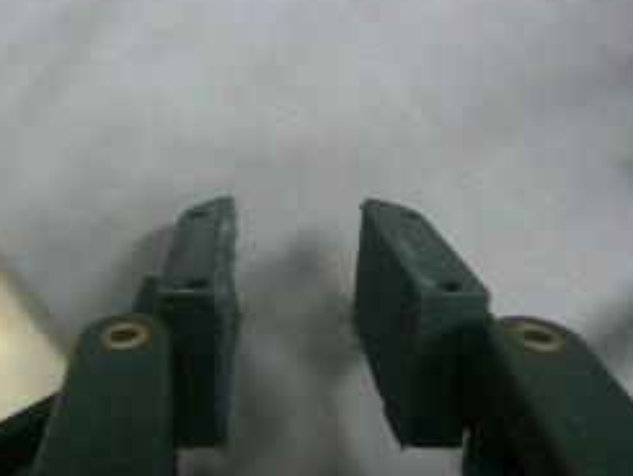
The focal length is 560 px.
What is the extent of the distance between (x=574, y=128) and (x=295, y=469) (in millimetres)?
127

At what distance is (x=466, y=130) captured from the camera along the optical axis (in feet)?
0.520

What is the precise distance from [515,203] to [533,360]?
0.090 metres

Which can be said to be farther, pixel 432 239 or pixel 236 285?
pixel 236 285

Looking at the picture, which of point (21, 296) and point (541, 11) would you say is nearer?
point (21, 296)

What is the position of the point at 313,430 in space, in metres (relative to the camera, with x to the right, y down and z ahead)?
(-0.001, 0.032, 0.094)

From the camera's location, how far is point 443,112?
0.160 m

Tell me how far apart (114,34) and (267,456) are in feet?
0.384

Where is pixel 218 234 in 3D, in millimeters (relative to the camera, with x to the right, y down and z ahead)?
(-16, -1, 88)

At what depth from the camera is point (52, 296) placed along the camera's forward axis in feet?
0.368

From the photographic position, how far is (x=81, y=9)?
5.88 inches

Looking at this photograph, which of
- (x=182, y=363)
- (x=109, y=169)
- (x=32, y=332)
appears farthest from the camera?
(x=109, y=169)

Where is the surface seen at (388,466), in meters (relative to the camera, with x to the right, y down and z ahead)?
(0.011, 0.037, 0.094)

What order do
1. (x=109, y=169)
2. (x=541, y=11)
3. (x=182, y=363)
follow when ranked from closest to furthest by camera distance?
(x=182, y=363), (x=109, y=169), (x=541, y=11)

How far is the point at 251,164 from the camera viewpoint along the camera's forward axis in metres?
0.139

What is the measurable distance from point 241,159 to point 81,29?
0.059 m

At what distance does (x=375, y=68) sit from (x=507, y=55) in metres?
0.043

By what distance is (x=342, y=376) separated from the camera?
10.0 centimetres

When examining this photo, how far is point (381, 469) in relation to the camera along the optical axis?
0.307ft

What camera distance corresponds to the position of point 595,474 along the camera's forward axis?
5.3cm

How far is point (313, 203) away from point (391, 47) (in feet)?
0.198

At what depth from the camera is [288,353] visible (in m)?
0.101

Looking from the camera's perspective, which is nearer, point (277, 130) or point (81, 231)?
point (81, 231)
